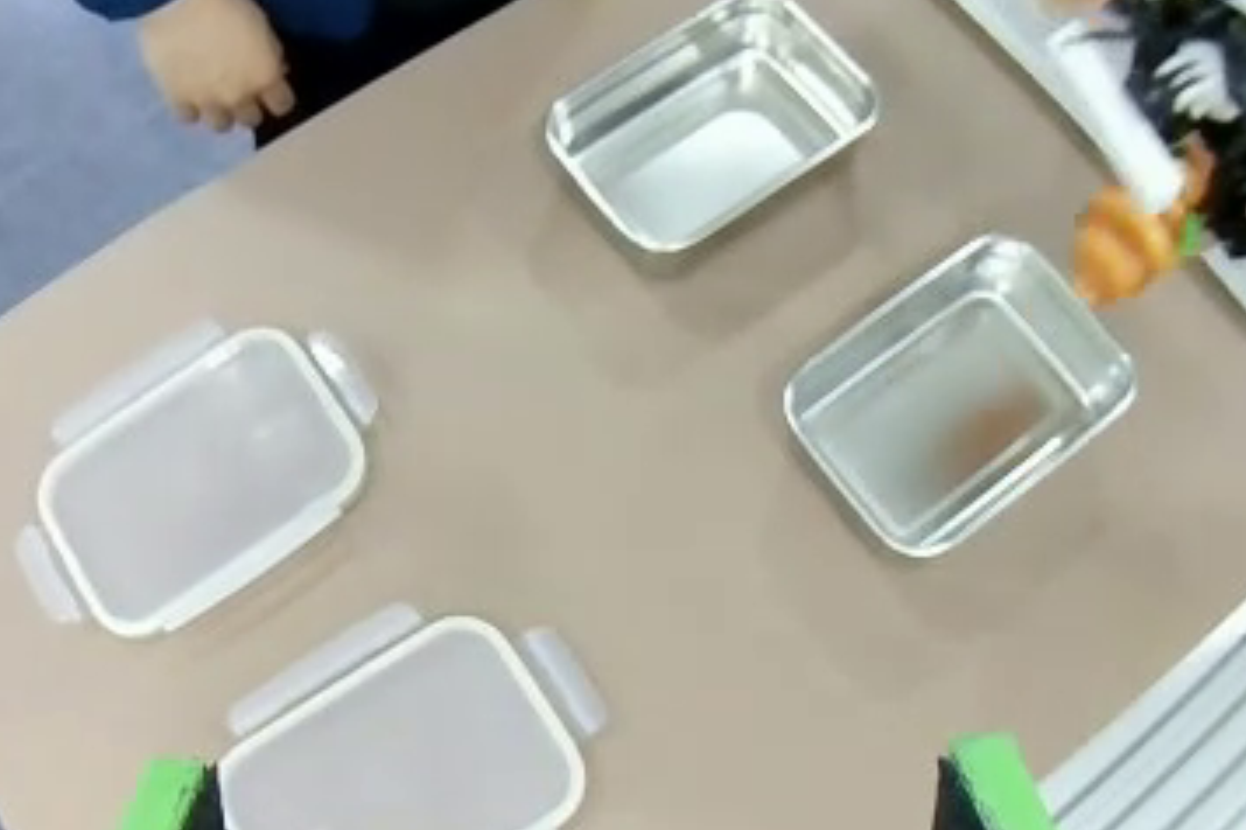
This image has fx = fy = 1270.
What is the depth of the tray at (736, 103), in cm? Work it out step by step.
True span ≈ 18.4 cm
Opposite edges: (589, 202), (830, 39)
Apparent span = √((830 − 589)² + (202 − 39)²) = 291 px
Distance = focal length × true span ÷ apparent span = 1270 × 18.4 ÷ 291 = 80.3 cm
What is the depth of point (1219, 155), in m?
0.46
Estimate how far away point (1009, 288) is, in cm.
72.4
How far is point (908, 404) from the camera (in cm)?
72.6
